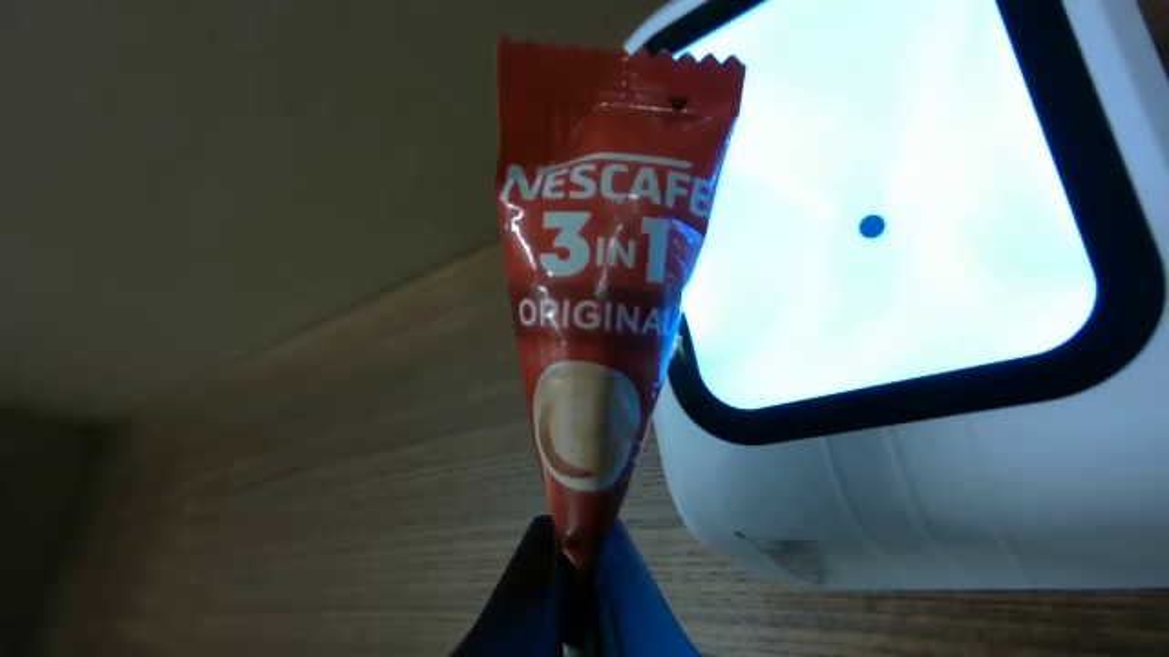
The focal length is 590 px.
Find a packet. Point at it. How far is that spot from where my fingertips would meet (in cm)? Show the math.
Where the fingertips would meet: pixel (577, 544), depth: about 9.5 cm
Packet: pixel (614, 117), depth: about 7.6 cm
Ahead = object depth - fingertip depth = 7.6 - 9.5 = -1.9 cm
Right of the fingertips: about 0.5 cm
Down from the fingertips: about -6.2 cm
Distance = sqrt(ahead^2 + right^2 + down^2) = sqrt((-1.9)^2 + 0.5^2 + (-6.2)^2) = 6.5 cm
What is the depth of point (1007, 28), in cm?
9.4
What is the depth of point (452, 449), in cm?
26.8
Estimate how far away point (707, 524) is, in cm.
12.0
